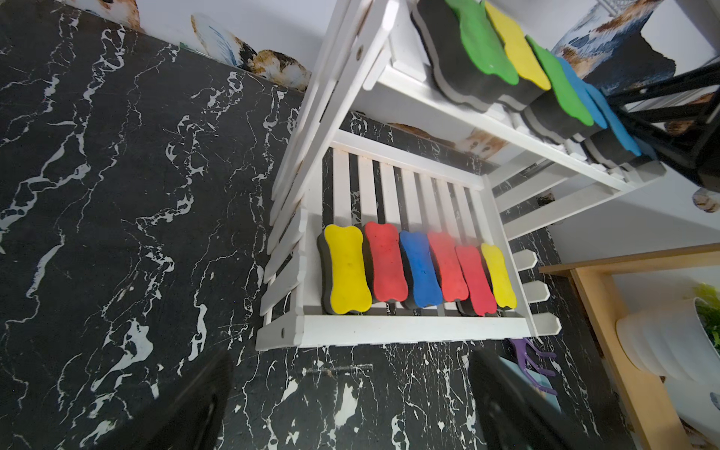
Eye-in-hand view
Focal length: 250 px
Operator: How much distance separates the camera from the surface at <371, 359>? Report lengths in inches.
Robot: About 13.4 inches
Operator: How far back from the lens is the surface at <123, 396>? Report lengths in inches.
Robot: About 9.1 inches
Operator: quick q: the surface at <342, 425> under 30 inches from the cam? Yes or no?
Robot: Yes
Operator: So how far away from us is the surface at <116, 46> in this picture? Report lengths in inches.
Robot: About 14.2 inches
Operator: Is the surface at <209, 294> or is the surface at <597, 405> the farther one from the camera?
Robot: The surface at <597, 405>
Operator: Please report the distance between the lens and the surface at <572, 252>. Report lengths in inches.
Robot: About 27.2 inches
